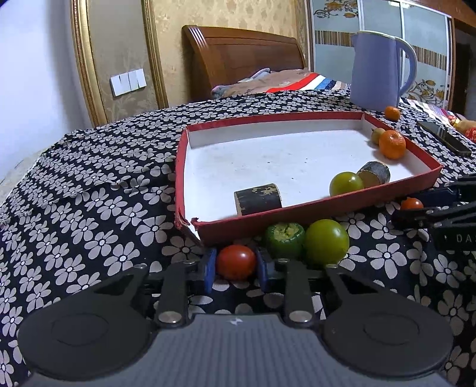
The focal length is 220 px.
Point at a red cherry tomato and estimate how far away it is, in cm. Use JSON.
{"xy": [235, 260], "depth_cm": 13.3}
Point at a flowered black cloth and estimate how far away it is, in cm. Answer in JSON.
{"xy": [91, 211], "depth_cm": 22.8}
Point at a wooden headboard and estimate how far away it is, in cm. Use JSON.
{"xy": [227, 55], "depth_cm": 119.7}
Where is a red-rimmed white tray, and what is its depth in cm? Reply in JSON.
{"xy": [298, 152], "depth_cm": 28.9}
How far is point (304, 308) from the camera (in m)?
0.064
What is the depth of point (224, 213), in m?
0.205
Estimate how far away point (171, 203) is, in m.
0.225
